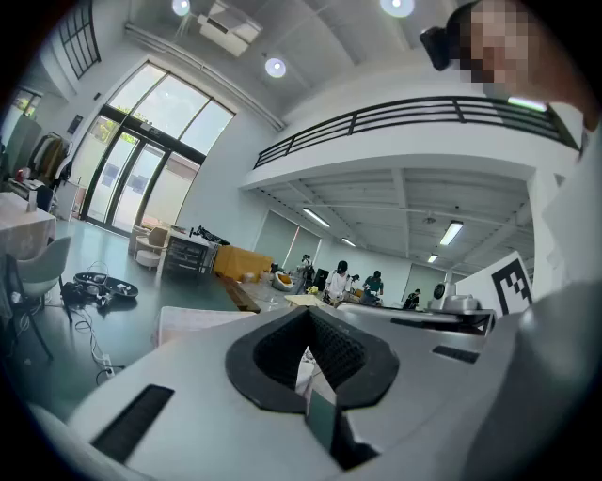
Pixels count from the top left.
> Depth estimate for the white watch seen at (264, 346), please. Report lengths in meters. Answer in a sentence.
I'd need a view that shows the white watch, and this one doesn't.
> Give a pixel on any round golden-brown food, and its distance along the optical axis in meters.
I can't find the round golden-brown food in this picture.
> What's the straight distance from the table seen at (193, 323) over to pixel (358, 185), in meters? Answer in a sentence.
A string stretched from the table seen at (193, 323) to pixel (358, 185) would measure 2.60 metres.
